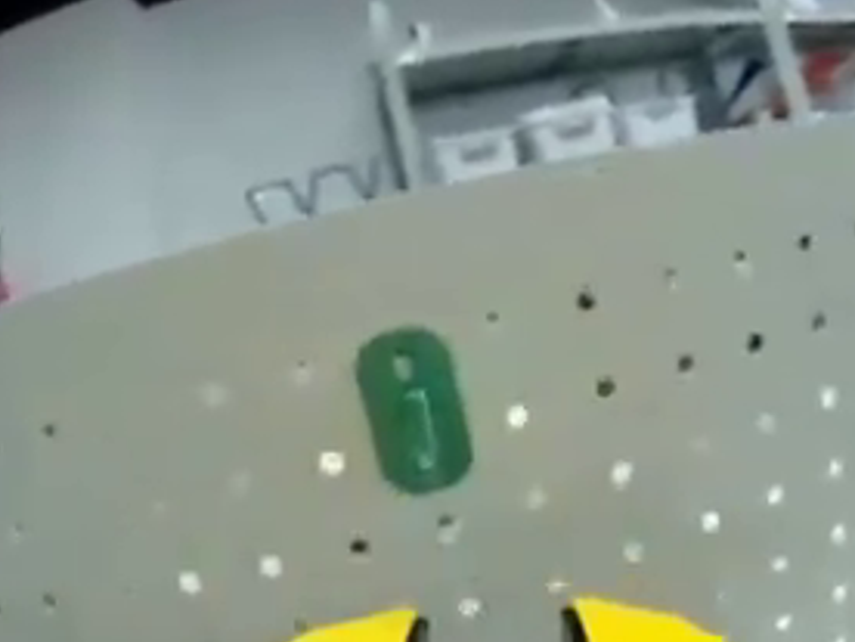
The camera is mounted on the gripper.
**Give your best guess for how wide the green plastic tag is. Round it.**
1 inch or so.

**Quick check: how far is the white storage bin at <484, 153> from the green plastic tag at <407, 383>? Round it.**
~77 inches

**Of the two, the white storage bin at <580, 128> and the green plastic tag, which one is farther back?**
It would be the white storage bin.

